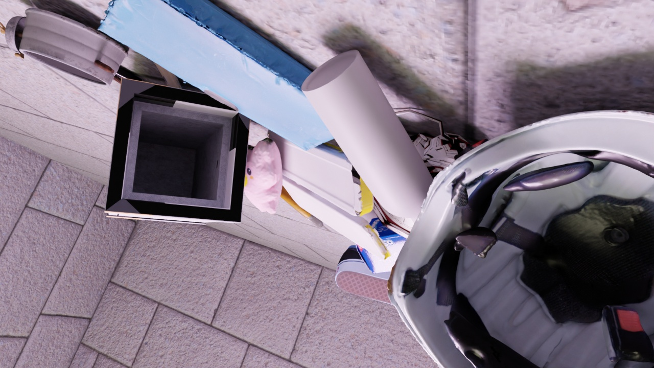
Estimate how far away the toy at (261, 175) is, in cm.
58.7
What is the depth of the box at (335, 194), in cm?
54.9
